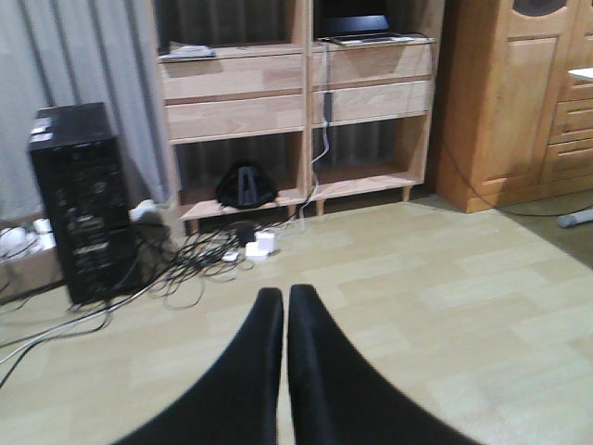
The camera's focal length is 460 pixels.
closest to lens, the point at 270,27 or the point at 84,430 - the point at 84,430
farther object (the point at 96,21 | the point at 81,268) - the point at 96,21
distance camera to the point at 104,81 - 1.99 m
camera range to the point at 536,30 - 1.80 m
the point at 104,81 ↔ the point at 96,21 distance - 0.24 m
